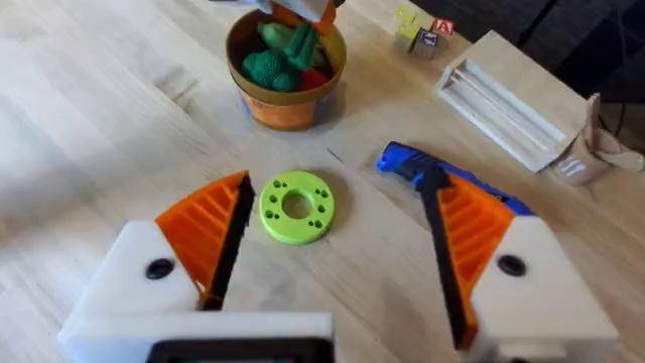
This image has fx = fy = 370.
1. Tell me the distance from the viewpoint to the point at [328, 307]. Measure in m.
I'd estimate 0.403 meters.
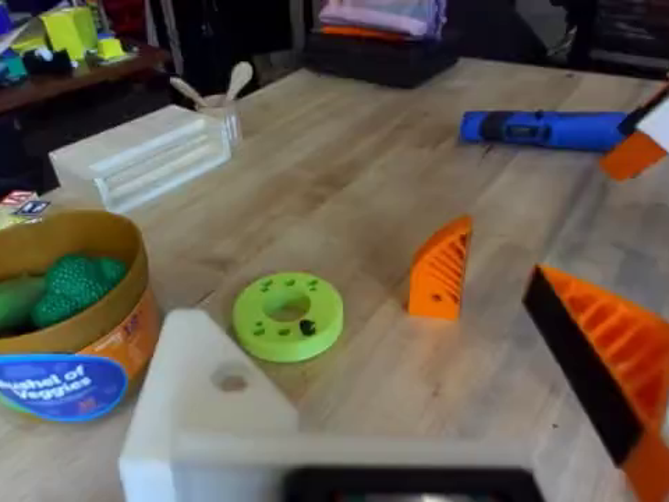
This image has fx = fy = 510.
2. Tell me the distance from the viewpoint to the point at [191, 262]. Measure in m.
I'd estimate 0.486 meters.
